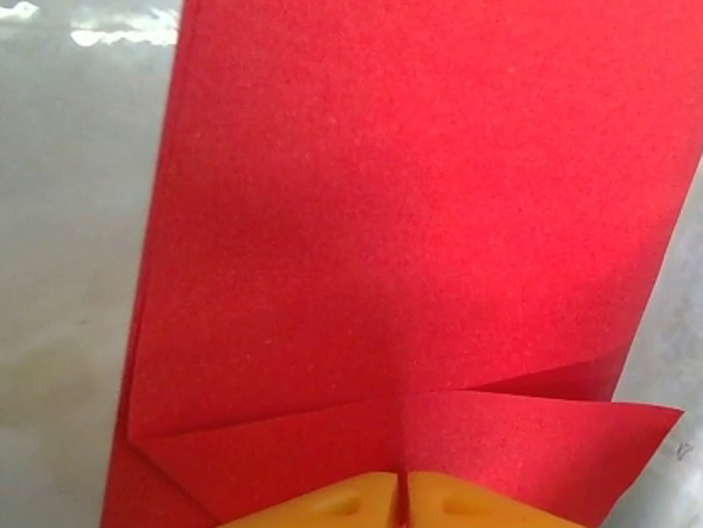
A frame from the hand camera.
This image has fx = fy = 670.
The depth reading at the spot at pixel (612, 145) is 3.9 in.
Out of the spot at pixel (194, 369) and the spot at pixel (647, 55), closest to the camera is the spot at pixel (194, 369).
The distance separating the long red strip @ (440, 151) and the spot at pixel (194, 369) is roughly 1.4 in.
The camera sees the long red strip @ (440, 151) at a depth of 3.0 in.
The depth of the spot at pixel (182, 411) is 2.6 in.
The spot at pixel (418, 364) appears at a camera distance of 3.5 in.
